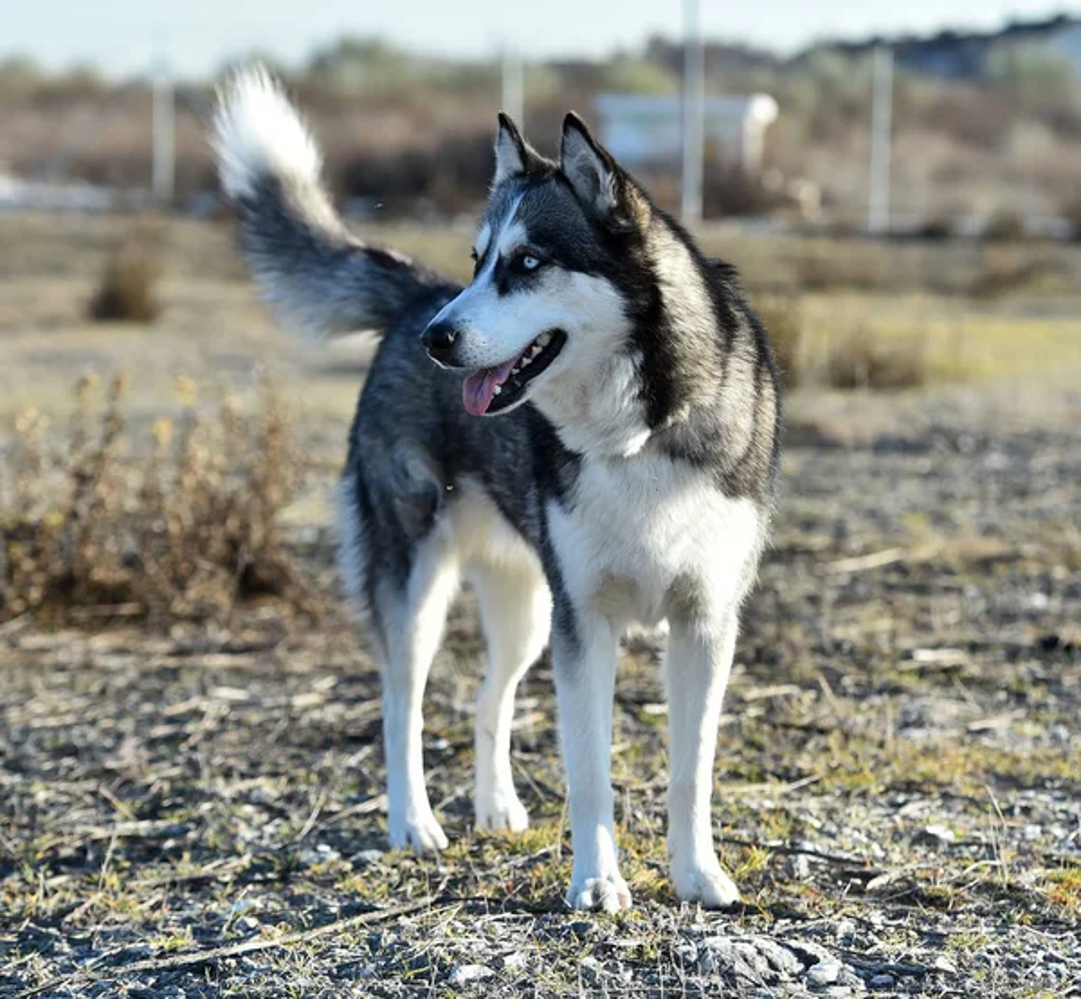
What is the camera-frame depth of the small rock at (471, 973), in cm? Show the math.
Edges: (448, 980), (493, 971)
Physical size parallel to the image plane ≈ 9.8 cm
Size in pixels = sqrt((493 - 448)^2 + (980 - 971)^2) = 46 px
Focal length ≈ 1720 px
Distance from the camera = focal length * physical size / size in pixels = 1720 * 9.8 / 46 = 366.4 cm
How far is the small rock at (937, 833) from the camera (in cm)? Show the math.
Edges: (915, 836), (954, 841)
Physical size parallel to the image plane ≈ 10.4 cm
Size in pixels = sqrt((954 - 915)^2 + (841 - 836)^2) = 39 px
Distance from the camera = focal length * physical size / size in pixels = 1720 * 10.4 / 39 = 458.7 cm
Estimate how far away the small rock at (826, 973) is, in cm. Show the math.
Edges: (806, 973), (840, 973)
Physical size parallel to the image plane ≈ 7.2 cm
Size in pixels = 840 - 806 = 34 px
Distance from the camera = focal length * physical size / size in pixels = 1720 * 7.2 / 34 = 364.2 cm
